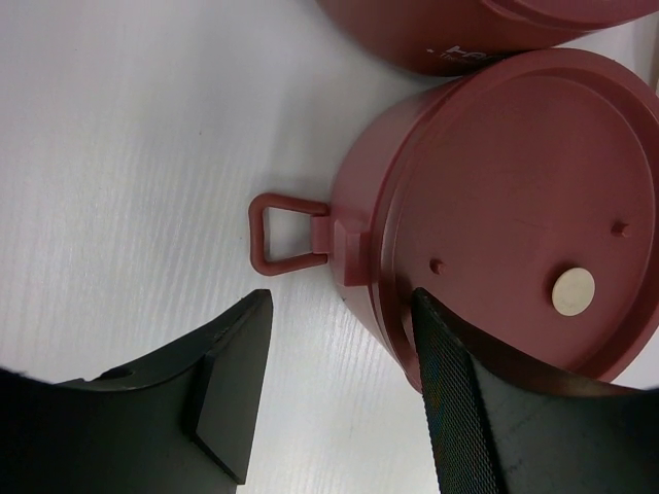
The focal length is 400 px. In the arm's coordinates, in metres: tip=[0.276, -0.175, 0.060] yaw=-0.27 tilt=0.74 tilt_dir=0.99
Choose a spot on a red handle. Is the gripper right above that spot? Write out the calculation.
Red handle: pixel (271, 268)
Spot straight below the gripper: (311, 270)
Offset right in the picture ~ -0.019 m
Offset up in the picture ~ 0.002 m
Picture right, in the arm's axes = (cos(yaw), sin(yaw)) = (cos(-0.27), sin(-0.27)) = (0.964, -0.267)
Picture up, in the arm's axes = (-sin(yaw), cos(yaw)) = (0.267, 0.964)
Move = offset right * picture right + offset up * picture up = -0.019 * (0.964, -0.267) + 0.002 * (0.267, 0.964) = (-0.018, 0.007) m
Goal = tip + move = (0.276, -0.175) + (-0.018, 0.007) = (0.258, -0.168) m
Distance to move = sqrt((-0.018)**2 + 0.007**2) = 0.019 m
Lined up (within 0.02 m)? 0.019 < 0.02, so yes
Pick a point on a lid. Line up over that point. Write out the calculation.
Lid: pixel (518, 208)
Spot straight below the gripper: (311, 270)
Offset right in the picture ~ 0.071 m
Offset up in the picture ~ 0.033 m
Picture right, in the arm's axes = (cos(yaw), sin(yaw)) = (cos(-0.27), sin(-0.27)) = (0.964, -0.267)
Picture up, in the arm's axes = (-sin(yaw), cos(yaw)) = (0.267, 0.964)
Move = offset right * picture right + offset up * picture up = 0.071 * (0.964, -0.267) + 0.033 * (0.267, 0.964) = (0.077, 0.013) m
Goal = tip + move = (0.276, -0.175) + (0.077, 0.013) = (0.353, -0.162) m
Distance to move = sqrt(0.077**2 + 0.013**2) = 0.078 m
Lined up before moving (within 0.02 m)? 0.078 >= 0.02, so no
